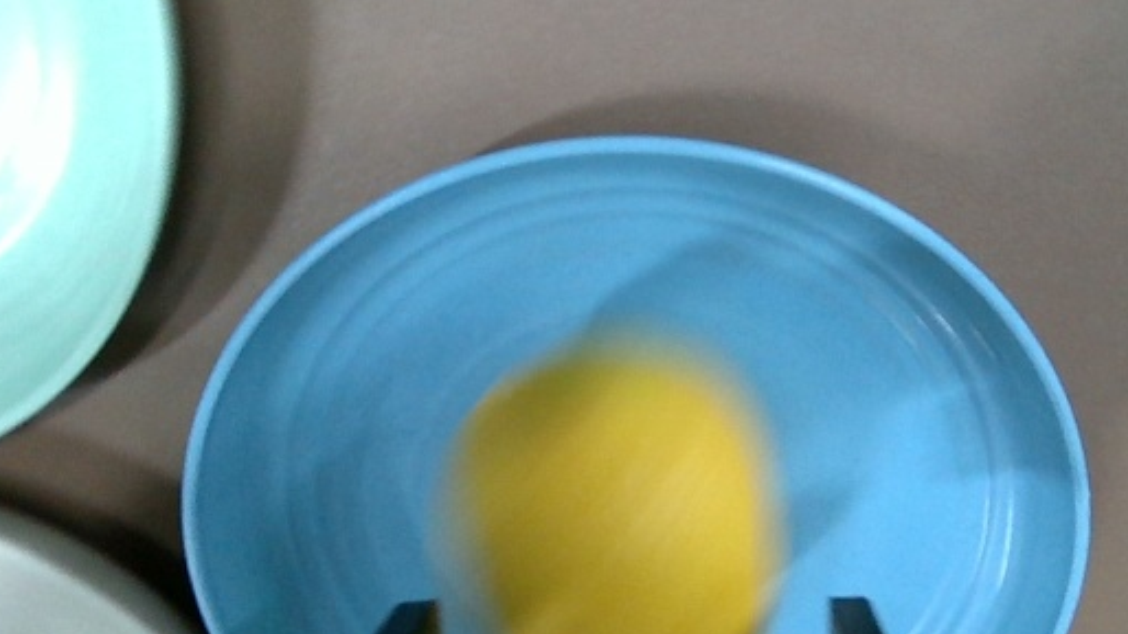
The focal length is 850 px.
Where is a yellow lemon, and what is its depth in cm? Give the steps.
Pixel: (617, 536)
Opposite edges: (449, 550), (785, 544)
Span in the image = √((785 − 449)² + (550 − 544)²) = 336 px
Real span ≈ 8.3 cm
Depth = focal length × real span ÷ span in the image = 850 × 8.3 ÷ 336 = 21.0 cm
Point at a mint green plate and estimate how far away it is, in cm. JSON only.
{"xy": [62, 117], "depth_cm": 17.3}
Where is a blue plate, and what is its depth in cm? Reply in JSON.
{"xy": [929, 448], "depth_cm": 19.6}
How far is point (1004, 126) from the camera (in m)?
0.176
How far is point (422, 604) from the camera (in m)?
0.150
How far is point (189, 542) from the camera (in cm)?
18.9
